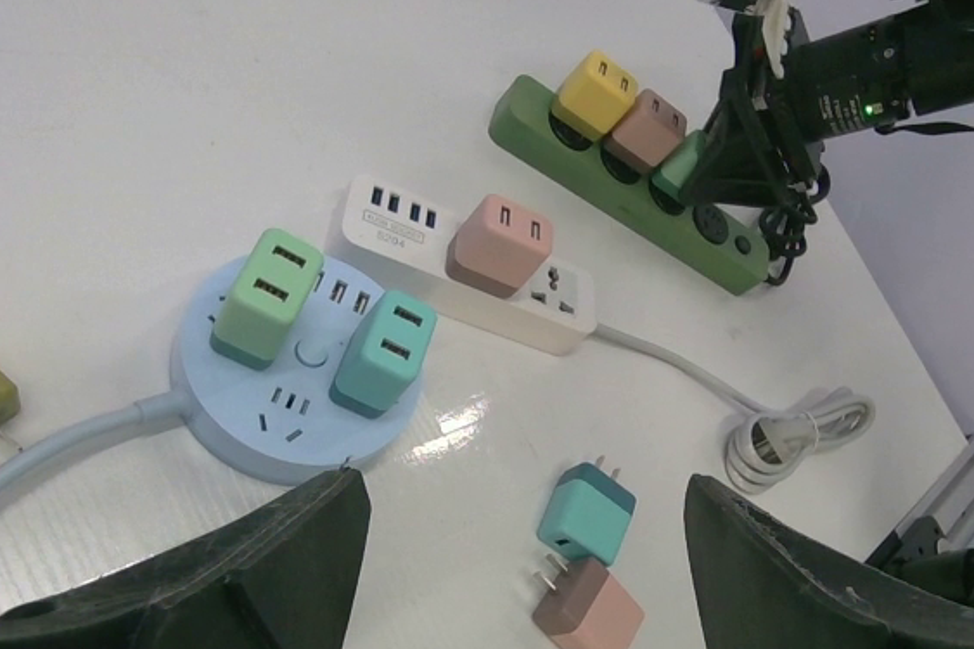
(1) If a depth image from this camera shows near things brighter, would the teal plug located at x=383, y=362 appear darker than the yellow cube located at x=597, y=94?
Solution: No.
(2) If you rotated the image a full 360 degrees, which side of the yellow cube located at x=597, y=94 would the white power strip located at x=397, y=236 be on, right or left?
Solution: Left.
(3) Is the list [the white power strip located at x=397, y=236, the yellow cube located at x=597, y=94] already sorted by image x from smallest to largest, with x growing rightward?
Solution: Yes.
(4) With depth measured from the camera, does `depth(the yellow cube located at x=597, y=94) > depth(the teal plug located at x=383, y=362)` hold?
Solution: Yes.
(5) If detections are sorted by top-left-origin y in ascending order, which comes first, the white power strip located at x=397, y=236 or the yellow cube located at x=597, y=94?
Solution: The yellow cube.
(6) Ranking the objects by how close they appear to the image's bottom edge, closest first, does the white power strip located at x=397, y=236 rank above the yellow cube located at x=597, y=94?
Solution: Yes.
